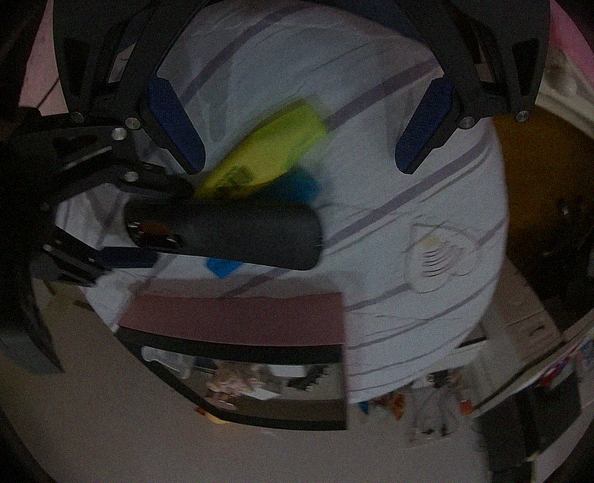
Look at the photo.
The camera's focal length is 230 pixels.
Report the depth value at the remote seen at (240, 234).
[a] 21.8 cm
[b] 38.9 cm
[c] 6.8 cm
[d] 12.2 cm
[d]
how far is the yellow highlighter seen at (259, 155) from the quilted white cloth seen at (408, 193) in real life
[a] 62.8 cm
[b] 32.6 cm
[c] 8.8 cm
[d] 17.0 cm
[c]
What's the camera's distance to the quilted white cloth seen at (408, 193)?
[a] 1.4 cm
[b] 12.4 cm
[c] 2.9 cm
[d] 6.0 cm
[b]
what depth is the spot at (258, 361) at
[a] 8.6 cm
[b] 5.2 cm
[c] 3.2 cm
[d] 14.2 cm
[d]
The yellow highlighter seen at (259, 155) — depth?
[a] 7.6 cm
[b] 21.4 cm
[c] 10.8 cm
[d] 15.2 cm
[c]
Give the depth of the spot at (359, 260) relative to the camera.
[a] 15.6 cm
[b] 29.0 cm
[a]
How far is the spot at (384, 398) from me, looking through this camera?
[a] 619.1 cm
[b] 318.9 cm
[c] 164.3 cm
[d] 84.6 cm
[d]
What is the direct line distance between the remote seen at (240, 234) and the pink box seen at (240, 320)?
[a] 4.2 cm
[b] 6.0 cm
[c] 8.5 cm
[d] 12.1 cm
[c]
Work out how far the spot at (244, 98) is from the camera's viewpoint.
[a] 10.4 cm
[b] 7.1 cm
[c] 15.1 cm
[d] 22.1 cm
[a]
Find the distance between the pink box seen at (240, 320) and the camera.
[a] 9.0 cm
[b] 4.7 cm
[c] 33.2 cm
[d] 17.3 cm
[d]
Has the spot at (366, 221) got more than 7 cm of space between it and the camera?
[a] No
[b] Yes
[b]
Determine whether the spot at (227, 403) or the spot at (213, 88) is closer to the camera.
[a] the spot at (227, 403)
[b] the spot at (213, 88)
[b]
